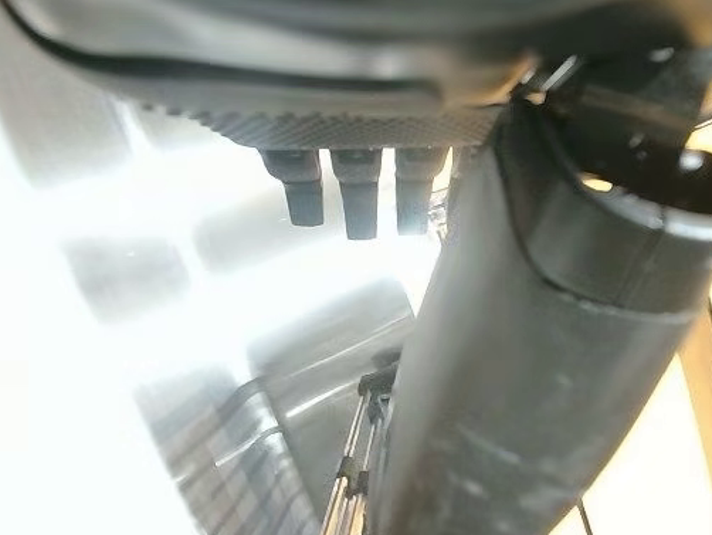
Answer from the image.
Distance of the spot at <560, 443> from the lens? 5.8 centimetres.
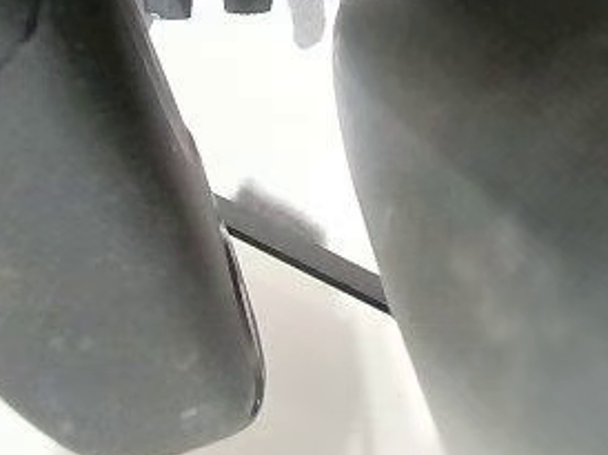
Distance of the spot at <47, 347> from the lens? 7.8 centimetres.
